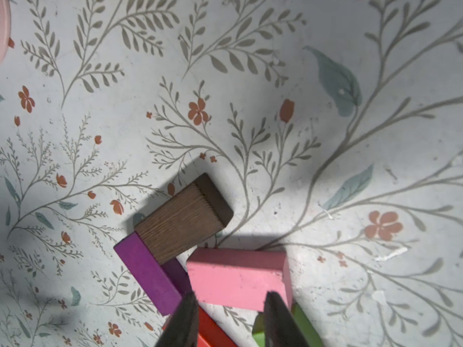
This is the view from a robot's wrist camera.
Operator: Which is nearer to the fingertips of the gripper, the pink block at (233, 277) or the purple bar at (155, 281)?
Robot: pink block
